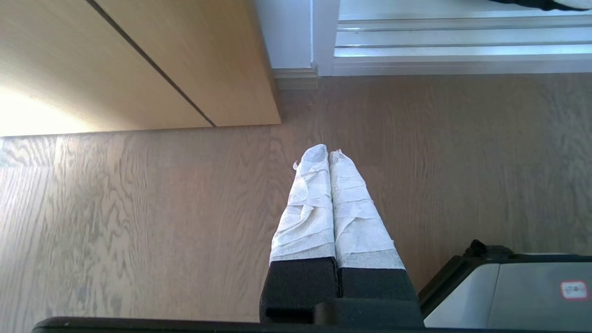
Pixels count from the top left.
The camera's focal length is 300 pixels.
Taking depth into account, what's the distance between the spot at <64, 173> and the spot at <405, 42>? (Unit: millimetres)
844
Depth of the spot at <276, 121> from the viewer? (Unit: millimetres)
693
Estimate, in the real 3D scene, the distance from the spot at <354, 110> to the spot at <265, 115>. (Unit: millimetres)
221
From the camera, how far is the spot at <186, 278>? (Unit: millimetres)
669
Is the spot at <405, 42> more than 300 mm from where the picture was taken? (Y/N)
Y
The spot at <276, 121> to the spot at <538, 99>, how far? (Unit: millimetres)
624
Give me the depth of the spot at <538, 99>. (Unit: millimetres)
714
